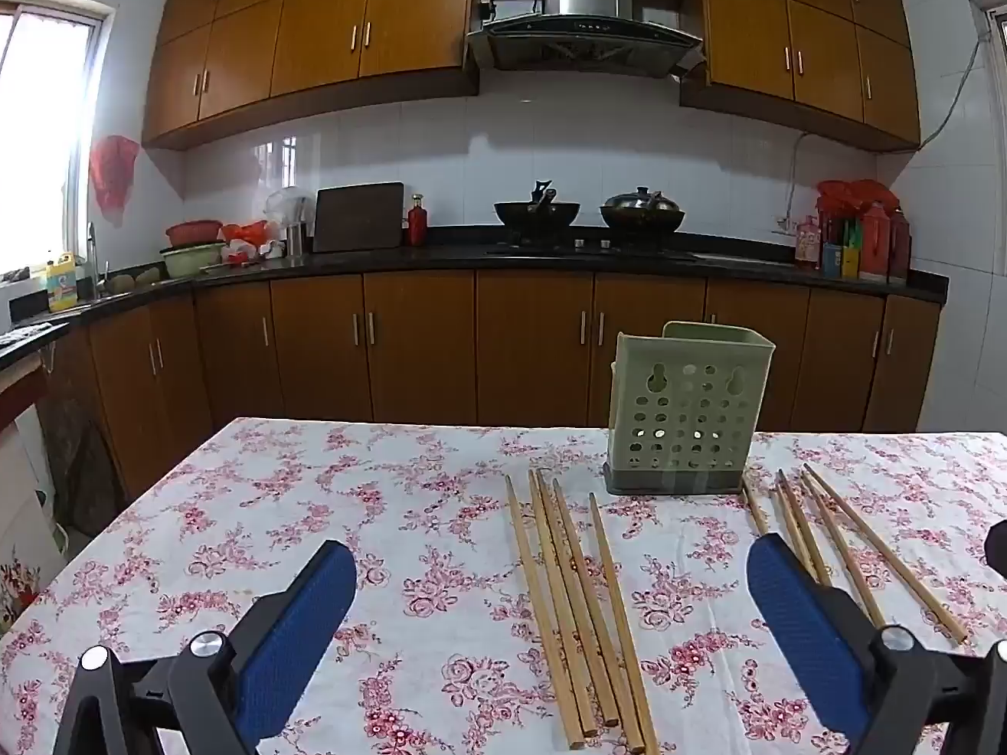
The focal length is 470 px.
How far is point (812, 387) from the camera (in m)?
1.595
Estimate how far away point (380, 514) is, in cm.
36.2
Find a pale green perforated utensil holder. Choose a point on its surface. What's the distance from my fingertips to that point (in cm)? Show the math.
Where the fingertips would meet: pixel (551, 530), depth ≈ 13.1 cm
Pale green perforated utensil holder: pixel (688, 387), depth ≈ 37.1 cm
Ahead = object depth - fingertip depth = 37.1 - 13.1 = 24.0 cm
Right of the fingertips ≈ 11.0 cm
Down from the fingertips ≈ -5.0 cm
Total distance = √(ahead² + right² + down²) = √(24.0² + 11.0² + (-5.0)²) = 26.9 cm
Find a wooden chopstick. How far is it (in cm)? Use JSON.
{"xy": [568, 712], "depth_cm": 20.1}
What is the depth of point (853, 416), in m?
1.644
